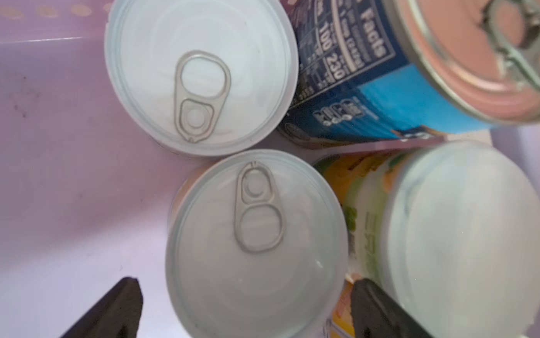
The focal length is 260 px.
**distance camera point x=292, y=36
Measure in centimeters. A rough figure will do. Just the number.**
11

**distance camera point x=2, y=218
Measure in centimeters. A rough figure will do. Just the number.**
12

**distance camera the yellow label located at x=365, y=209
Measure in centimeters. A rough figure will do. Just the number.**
12

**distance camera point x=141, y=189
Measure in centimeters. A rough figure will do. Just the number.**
14

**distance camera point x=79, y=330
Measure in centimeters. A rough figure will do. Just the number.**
7

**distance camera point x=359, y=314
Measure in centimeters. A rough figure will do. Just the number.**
10

